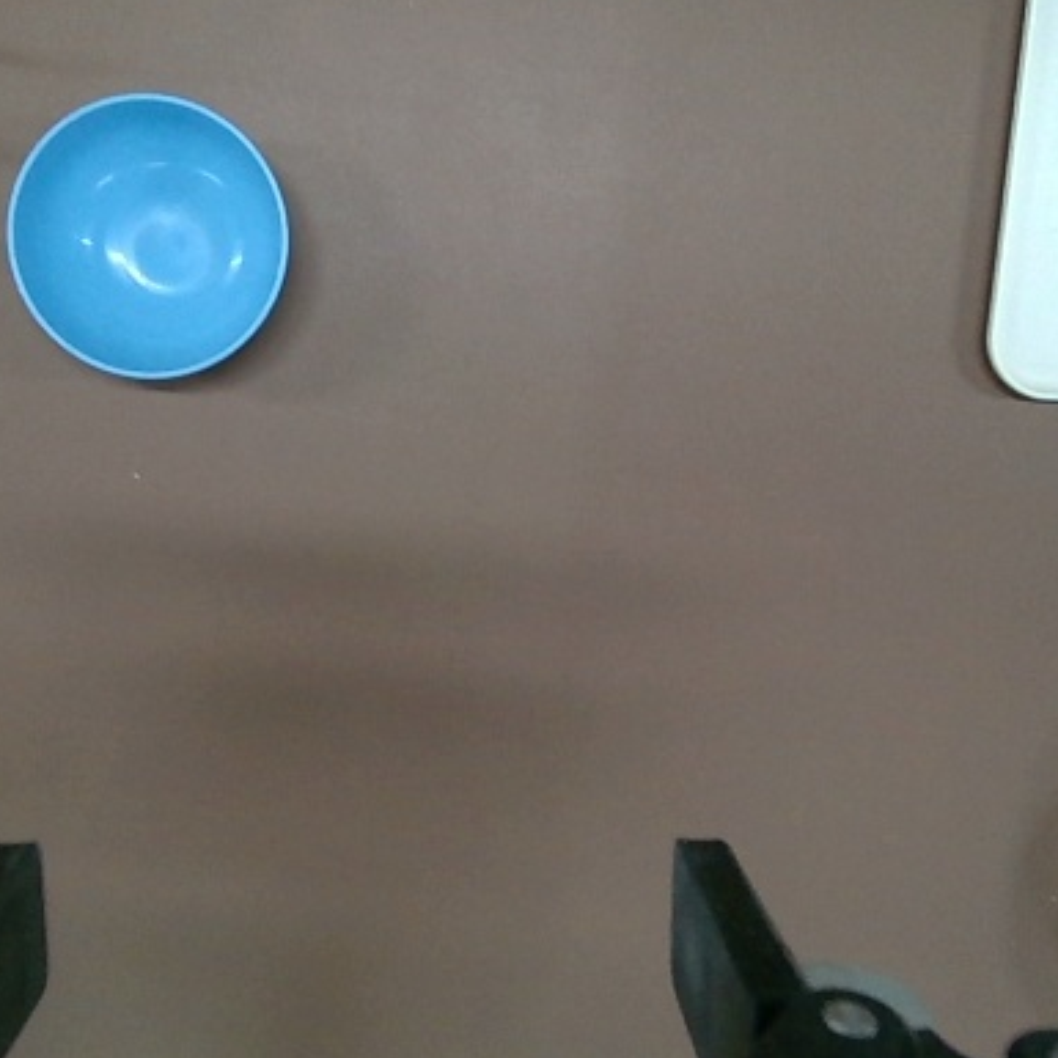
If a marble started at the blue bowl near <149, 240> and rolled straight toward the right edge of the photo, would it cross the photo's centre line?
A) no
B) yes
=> B) yes
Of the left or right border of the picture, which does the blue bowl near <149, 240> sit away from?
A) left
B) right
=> B) right
